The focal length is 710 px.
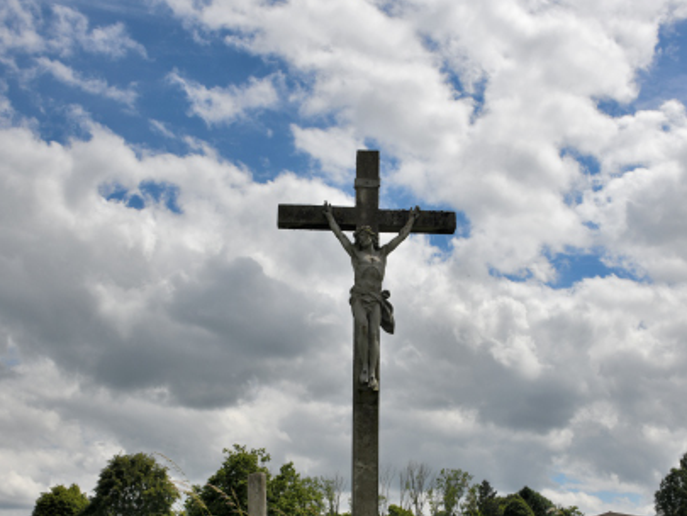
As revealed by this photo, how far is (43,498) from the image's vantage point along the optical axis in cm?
4713

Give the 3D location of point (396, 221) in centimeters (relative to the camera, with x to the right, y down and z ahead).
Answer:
(64, -42, 863)

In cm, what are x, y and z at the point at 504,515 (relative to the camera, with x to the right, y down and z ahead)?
(1388, 2222, 5954)

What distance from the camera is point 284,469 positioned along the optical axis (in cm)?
4059

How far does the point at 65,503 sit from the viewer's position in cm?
4674

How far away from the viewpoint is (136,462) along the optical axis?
3767 cm

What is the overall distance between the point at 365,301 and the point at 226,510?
29.2 metres

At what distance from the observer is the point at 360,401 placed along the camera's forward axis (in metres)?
7.62

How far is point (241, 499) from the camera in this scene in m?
35.5

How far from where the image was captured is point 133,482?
37581 mm

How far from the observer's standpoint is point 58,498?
1852 inches

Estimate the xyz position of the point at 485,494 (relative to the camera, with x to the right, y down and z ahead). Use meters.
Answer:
(14.18, 23.66, 68.99)

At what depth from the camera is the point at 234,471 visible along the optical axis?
3744 cm
